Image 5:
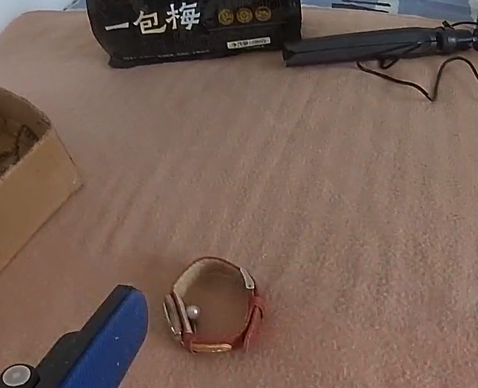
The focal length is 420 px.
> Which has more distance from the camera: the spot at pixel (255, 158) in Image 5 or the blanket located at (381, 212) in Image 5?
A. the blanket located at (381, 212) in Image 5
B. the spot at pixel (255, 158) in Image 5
B
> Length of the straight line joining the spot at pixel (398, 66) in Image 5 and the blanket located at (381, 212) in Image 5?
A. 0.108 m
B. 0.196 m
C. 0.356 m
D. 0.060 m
B
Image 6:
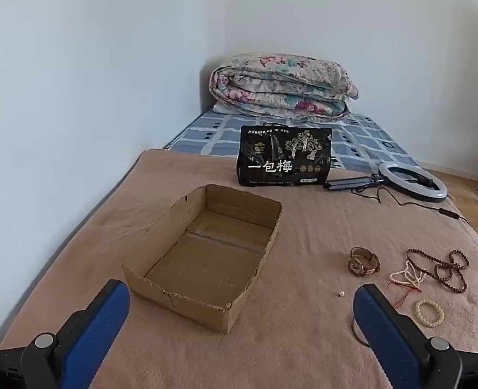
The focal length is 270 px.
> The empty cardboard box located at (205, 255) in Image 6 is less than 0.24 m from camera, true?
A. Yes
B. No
B
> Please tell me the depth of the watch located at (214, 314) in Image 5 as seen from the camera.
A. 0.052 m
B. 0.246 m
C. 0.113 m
B
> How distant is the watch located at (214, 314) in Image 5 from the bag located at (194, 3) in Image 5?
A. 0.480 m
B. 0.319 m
B
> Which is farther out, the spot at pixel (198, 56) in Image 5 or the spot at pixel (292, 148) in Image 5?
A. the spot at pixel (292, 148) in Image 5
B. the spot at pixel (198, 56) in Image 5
B
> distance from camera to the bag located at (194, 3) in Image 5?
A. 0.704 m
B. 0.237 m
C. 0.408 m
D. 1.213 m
C
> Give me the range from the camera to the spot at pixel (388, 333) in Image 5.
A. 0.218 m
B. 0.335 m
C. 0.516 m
A
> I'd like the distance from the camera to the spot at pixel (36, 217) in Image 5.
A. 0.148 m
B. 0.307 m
B
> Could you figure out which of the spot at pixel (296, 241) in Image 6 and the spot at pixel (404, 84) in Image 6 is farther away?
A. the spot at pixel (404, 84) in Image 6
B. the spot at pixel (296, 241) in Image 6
A
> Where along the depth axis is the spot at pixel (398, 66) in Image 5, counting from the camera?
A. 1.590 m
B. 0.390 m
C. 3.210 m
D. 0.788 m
B
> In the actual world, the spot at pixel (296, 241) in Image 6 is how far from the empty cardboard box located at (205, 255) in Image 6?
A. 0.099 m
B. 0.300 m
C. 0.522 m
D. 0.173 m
D
